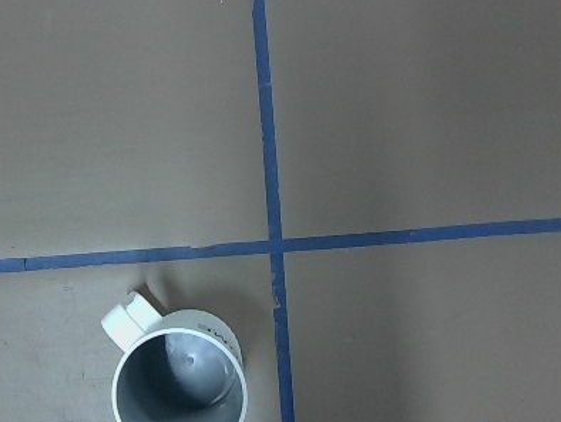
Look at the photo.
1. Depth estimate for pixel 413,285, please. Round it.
about 51 cm
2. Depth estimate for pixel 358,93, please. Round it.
about 50 cm
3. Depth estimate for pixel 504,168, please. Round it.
about 51 cm
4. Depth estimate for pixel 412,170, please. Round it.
about 50 cm
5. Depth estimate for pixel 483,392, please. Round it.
about 51 cm
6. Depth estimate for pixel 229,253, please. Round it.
about 50 cm
